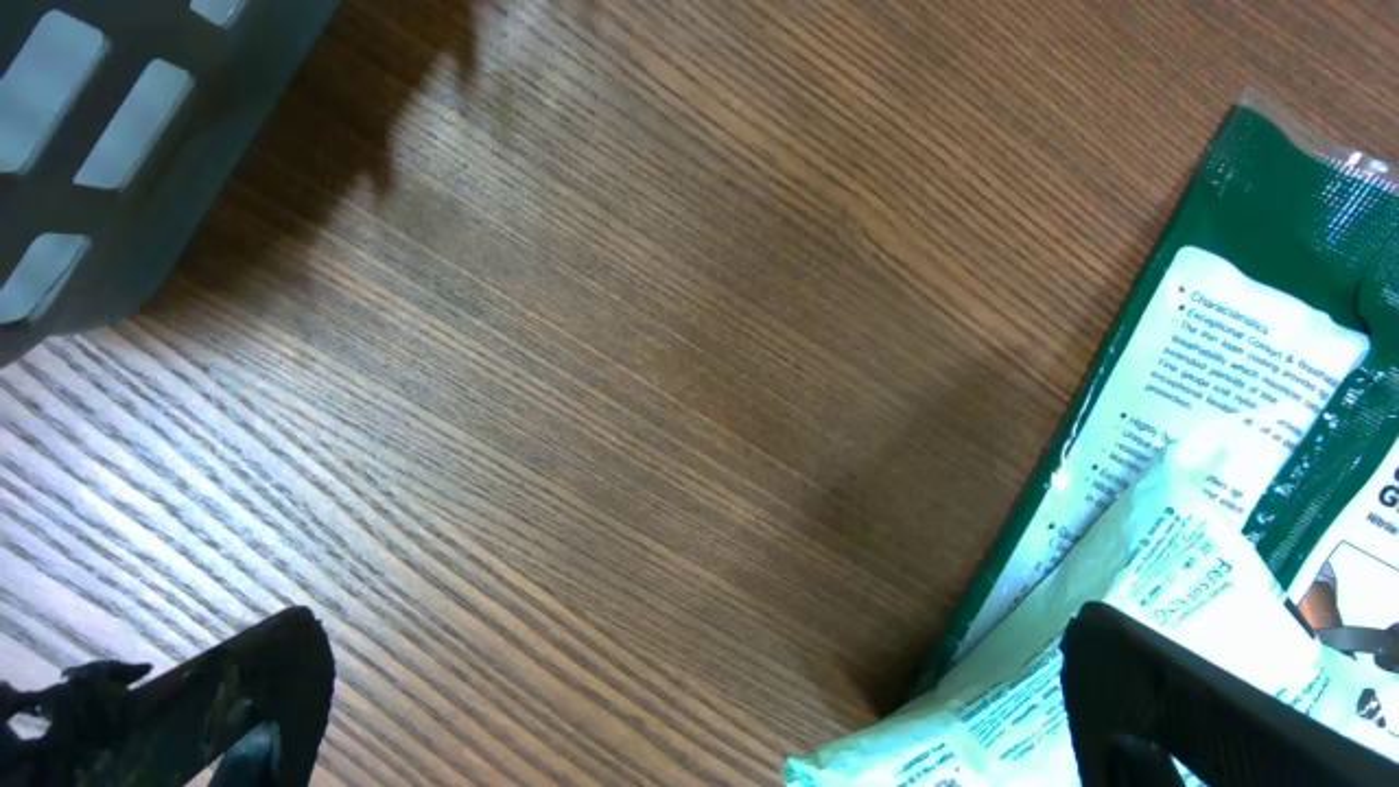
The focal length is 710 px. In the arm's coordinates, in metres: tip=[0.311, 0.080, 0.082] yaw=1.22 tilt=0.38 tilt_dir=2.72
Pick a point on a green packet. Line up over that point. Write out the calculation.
Green packet: pixel (1255, 326)
Where the gripper would land: (689, 495)
Error right in the image ≈ 0.145 m
Error up in the image ≈ 0.046 m
Image right, in the arm's axes = (cos(yaw), sin(yaw)) = (cos(1.22), sin(1.22)) = (0.344, 0.939)
Image up, in the arm's axes = (-sin(yaw), cos(yaw)) = (-0.939, 0.344)
Move = error right × image right + error up × image up = 0.145 × (0.344, 0.939) + 0.046 × (-0.939, 0.344) = (0.007, 0.152) m
New position = tip + move = (0.311, 0.080) + (0.007, 0.152) = (0.318, 0.232) m
Distance to move = √(0.007² + 0.152²) = 0.152 m
Already lined up (within 0.02 m)? 0.152 ≥ 0.02, so no
